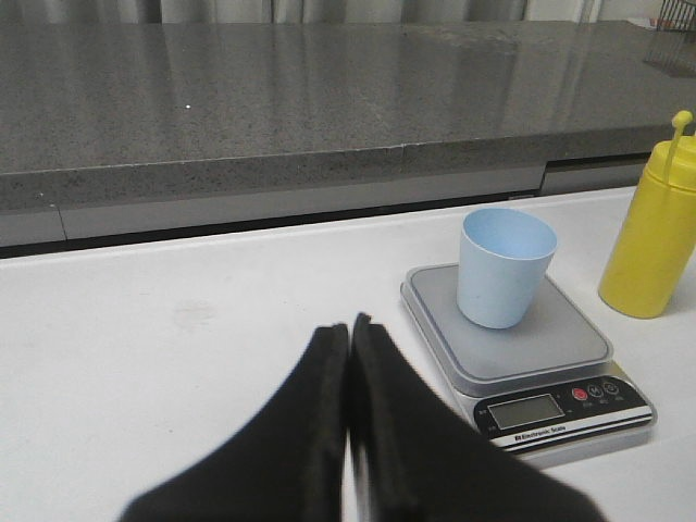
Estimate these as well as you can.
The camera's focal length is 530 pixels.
Suppose the bottle seen at column 656, row 241 is centered in the frame; which way should the camera turn to center the cup instead, left or right?
Left

Which piece, left or right, would the cup land in if the picture were sliced top to bottom at a point between the cup and the bottle seen at column 656, row 241?
Left

